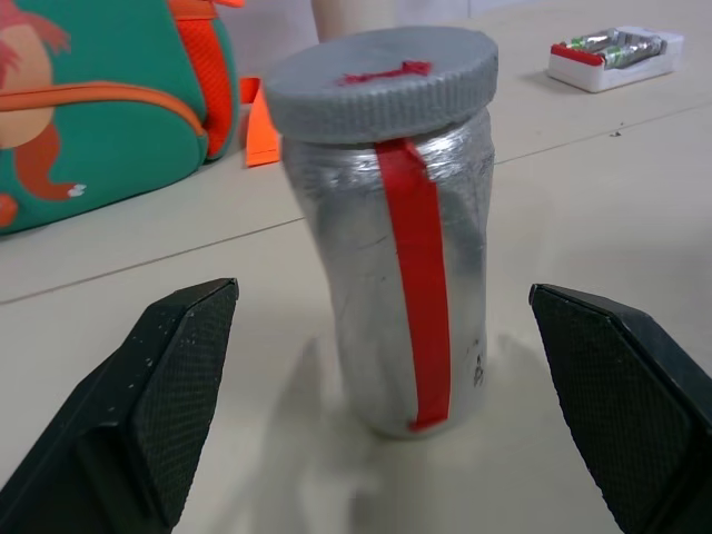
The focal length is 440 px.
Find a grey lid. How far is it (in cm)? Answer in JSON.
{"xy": [315, 108], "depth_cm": 8.0}
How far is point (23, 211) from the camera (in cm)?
30.7
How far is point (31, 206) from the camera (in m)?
0.305
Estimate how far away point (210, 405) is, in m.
0.082
